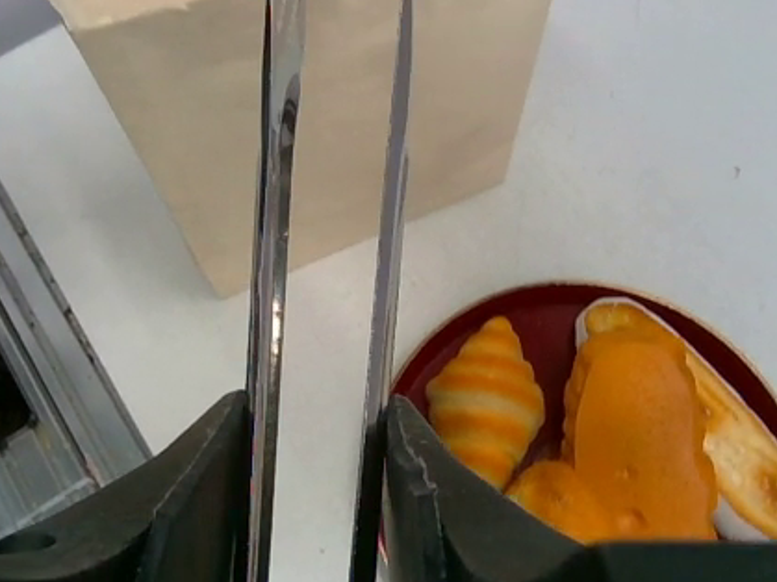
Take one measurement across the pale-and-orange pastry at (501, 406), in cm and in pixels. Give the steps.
Real size ≈ 7.7 cm
Edge pixels: (451, 361), (533, 435)
Apparent size = sqrt((533 - 451)^2 + (435 - 361)^2) = 110 px
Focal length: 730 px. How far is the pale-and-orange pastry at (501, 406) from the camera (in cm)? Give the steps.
Depth = focal length * real size / apparent size = 730 * 7.7 / 110 = 51.1 cm
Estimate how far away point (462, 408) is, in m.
0.50
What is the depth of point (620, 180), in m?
0.61
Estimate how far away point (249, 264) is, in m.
0.57
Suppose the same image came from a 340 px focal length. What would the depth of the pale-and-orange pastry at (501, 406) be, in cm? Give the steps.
Depth = focal length * real size / apparent size = 340 * 7.7 / 110 = 23.8 cm
